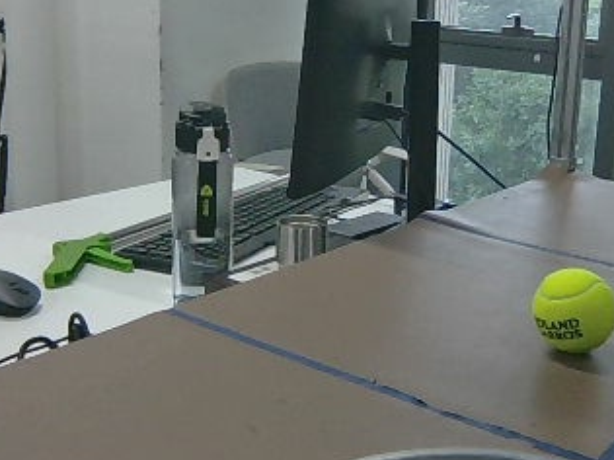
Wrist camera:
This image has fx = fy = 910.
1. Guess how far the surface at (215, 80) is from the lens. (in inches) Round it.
100 in
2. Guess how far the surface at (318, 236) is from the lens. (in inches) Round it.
40 in
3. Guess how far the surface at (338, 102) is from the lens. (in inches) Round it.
44 in
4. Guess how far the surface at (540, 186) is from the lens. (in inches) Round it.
51 in
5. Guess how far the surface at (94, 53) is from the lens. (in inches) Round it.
99 in
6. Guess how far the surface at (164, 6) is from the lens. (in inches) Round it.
93 in
